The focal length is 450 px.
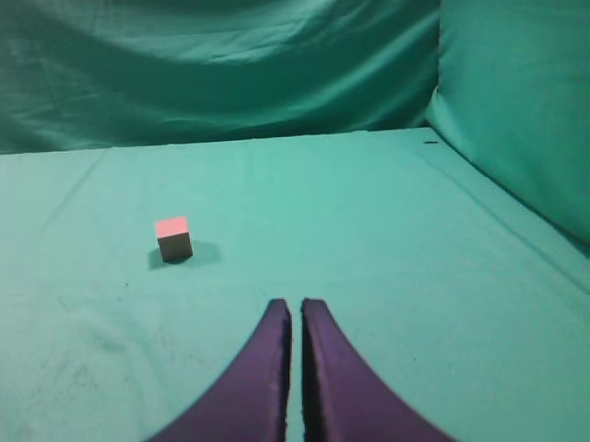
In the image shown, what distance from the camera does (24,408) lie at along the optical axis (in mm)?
273

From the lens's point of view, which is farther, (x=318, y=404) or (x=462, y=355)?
(x=462, y=355)

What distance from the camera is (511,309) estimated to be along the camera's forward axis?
0.31 meters

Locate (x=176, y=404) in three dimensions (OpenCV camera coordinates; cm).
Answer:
(-7.1, 11.8, 26.8)

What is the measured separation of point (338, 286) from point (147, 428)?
155mm

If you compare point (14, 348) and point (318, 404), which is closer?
point (318, 404)

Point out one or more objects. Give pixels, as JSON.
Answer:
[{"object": "cube block", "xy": [172, 238]}]

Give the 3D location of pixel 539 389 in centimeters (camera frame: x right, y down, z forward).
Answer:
(14.1, 10.8, 26.5)

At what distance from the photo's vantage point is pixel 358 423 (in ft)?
0.22

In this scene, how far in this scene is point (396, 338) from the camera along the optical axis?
29.8 cm

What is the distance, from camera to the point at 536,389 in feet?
0.87

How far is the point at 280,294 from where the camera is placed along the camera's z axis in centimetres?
33.5

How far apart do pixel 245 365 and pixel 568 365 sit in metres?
0.27

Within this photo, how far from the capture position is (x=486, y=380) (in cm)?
27.2

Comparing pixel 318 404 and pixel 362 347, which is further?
pixel 362 347

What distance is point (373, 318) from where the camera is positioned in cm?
31.1

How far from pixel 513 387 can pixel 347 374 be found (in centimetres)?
23.4

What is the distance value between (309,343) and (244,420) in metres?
0.03
